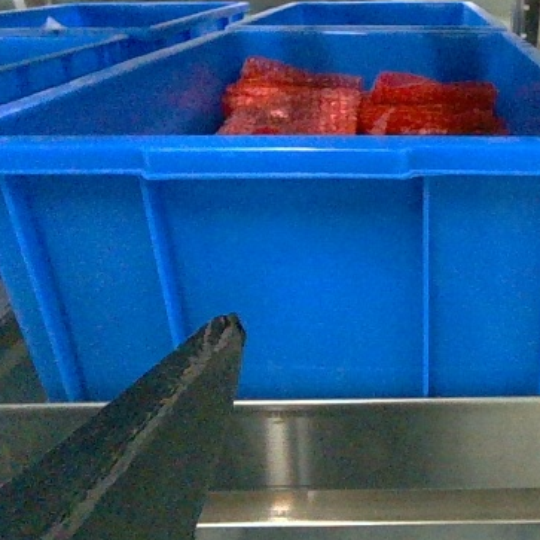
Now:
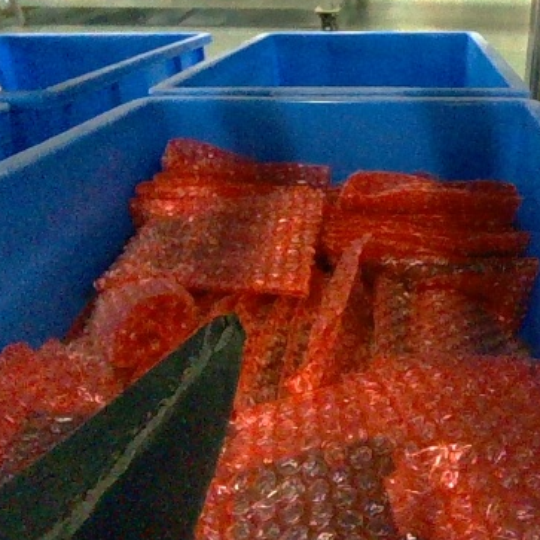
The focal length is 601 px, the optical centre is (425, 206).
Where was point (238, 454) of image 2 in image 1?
hidden
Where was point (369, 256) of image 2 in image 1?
[392, 127]
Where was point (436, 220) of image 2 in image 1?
[438, 108]
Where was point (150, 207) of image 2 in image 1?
[237, 101]
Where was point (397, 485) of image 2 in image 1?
hidden
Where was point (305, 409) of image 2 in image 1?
hidden
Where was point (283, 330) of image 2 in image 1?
hidden
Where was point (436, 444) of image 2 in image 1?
hidden
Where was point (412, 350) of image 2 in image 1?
hidden
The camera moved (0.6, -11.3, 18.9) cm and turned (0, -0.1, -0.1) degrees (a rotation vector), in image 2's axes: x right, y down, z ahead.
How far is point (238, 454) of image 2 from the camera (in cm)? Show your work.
Match in image 1: hidden, so can't triangulate
Estimated depth ~ 23.8 cm
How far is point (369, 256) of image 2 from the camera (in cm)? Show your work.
Match in image 1: (392, 127)
Lens distortion: small
Corrected for the turn = (392, 127) rotated by (0, 0.1, 0.1) degrees = (393, 127)
Disparity in y = 127 - 256 = -129 px
Pixels from centre = 127 - 206 = -79 px
Depth = (focal length * move down - pixels from centre * move ahead) / disparity = (601 * (-11.3) - (-79) * 18.9) / (-129) = (-6791.3 - (-1493.1)) / (-129) = -5298.2 / (-129) = 41.1 cm
